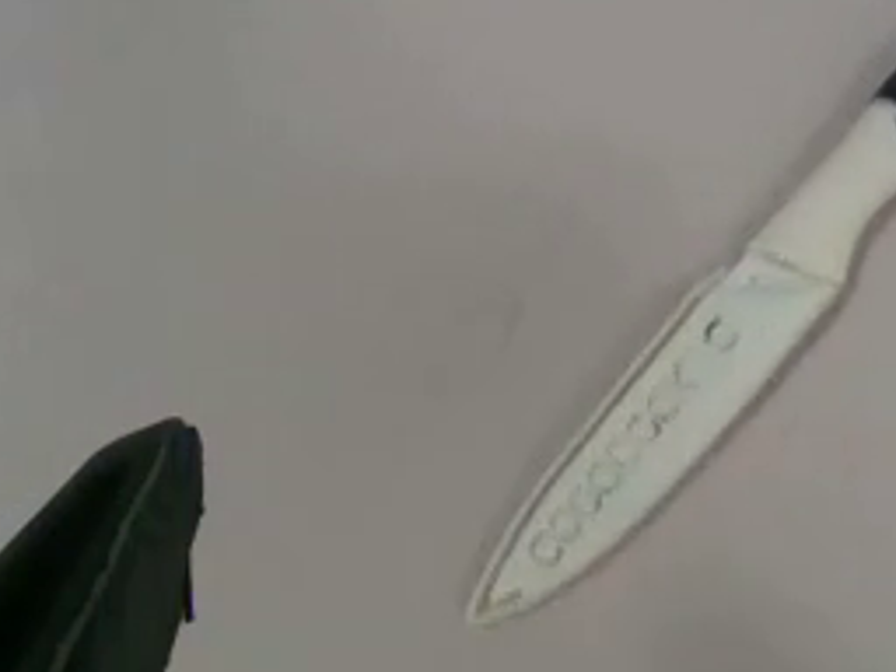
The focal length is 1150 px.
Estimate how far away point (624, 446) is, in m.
0.28
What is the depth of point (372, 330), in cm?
29.0
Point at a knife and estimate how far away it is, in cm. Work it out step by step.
Position in the image: (750, 313)
Opposite edges: (735, 261), (814, 330)
Size in pixels = sqrt((814 - 735)**2 + (330 - 261)**2) = 105 px
Physical size ~ 2.6 cm
Distance from the camera = focal length * physical size / size in pixels = 1150 * 2.6 / 105 = 28.5 cm
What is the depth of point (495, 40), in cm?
30.2
